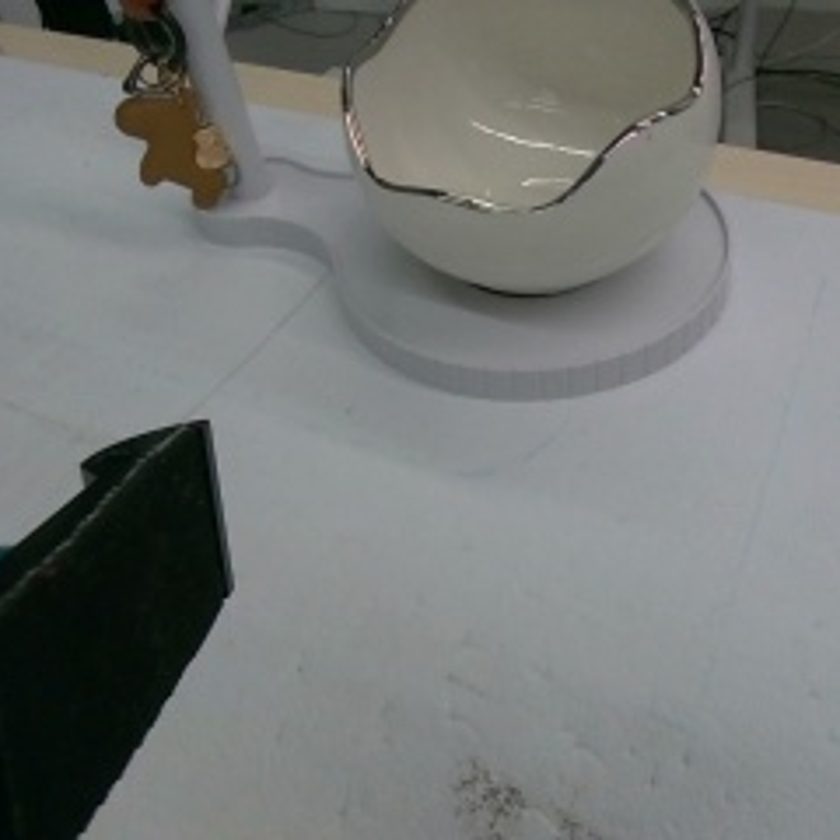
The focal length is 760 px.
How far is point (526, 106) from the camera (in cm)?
32.3
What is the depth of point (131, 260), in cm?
35.5
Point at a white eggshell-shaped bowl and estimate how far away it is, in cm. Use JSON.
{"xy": [533, 148], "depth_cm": 32.4}
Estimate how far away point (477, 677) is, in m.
0.211
